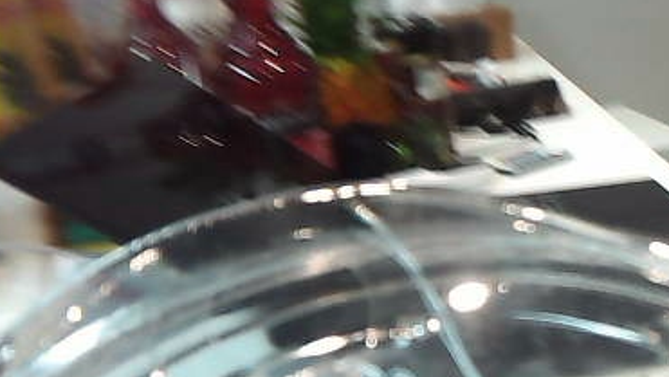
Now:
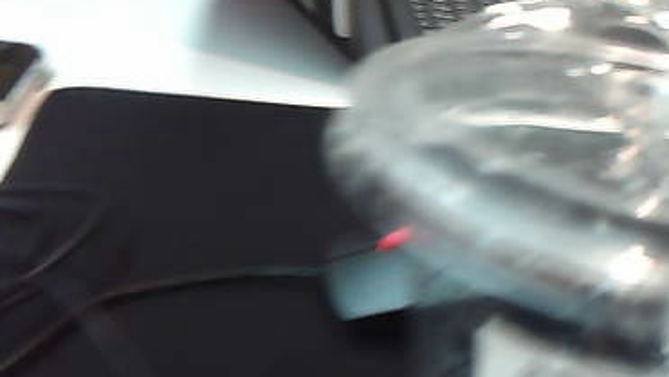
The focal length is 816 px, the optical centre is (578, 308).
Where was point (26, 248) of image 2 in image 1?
out of view
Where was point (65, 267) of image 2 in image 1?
out of view
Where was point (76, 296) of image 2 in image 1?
out of view
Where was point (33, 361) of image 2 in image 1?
out of view
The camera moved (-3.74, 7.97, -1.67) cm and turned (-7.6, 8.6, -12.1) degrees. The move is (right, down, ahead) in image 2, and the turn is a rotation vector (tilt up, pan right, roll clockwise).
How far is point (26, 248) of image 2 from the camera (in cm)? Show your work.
Match in image 1: out of view, so can't triangulate
Estimated depth ≈ 24.4 cm
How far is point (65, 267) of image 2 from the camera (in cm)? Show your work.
Match in image 1: out of view, so can't triangulate
Estimated depth ≈ 24.0 cm
